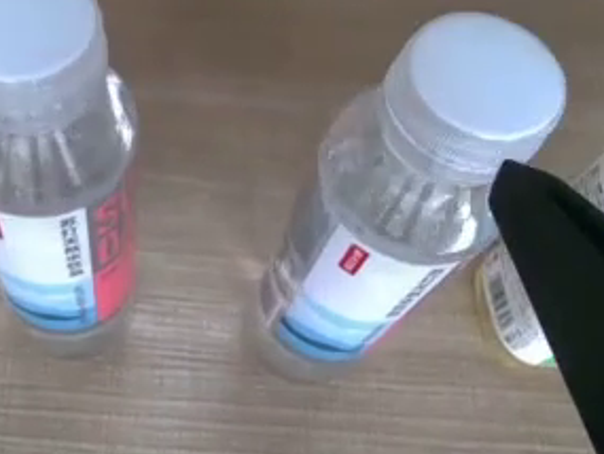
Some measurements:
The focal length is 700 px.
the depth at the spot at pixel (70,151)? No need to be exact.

It's roughly 17 centimeters from the lens.

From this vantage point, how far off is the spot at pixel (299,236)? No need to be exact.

Roughly 23 centimeters.

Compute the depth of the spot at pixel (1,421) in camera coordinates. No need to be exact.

Roughly 29 centimeters.

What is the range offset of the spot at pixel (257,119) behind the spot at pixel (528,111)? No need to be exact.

Roughly 23 centimeters.

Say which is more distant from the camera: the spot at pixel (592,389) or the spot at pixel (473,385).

The spot at pixel (473,385) lies farther out.

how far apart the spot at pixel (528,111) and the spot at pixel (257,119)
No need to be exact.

Estimated: 24 centimeters.

